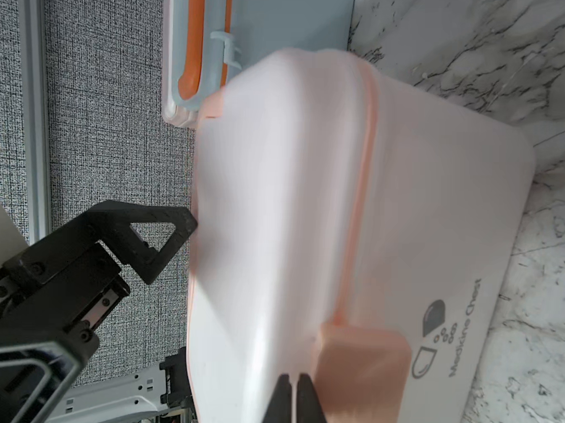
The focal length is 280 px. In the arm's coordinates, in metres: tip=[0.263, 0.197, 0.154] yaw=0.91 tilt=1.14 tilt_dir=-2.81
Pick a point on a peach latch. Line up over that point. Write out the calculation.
Peach latch: pixel (363, 388)
Spot straight below the gripper: (431, 355)
Gap right in the picture ≈ 0.009 m (measured parallel to the ground, though from here the point appears left of the landing spot)
Gap up in the picture ≈ 0.000 m
Picture right, in the arm's axes = (cos(yaw), sin(yaw)) = (cos(0.91), sin(0.91)) = (0.614, 0.790)
Picture up, in the arm's axes = (-sin(yaw), cos(yaw)) = (-0.790, 0.614)
Move = gap right × picture right + gap up × picture up = 0.009 × (0.614, 0.790) + 0.000 × (-0.790, 0.614) = (0.006, 0.007) m
New position = tip + move = (0.263, 0.197) + (0.006, 0.007) = (0.269, 0.204) m
Length of the move = √(0.006² + 0.007²) = 0.009 m
Lined up before moving (within 0.02 m)? 0.009 < 0.02, so yes
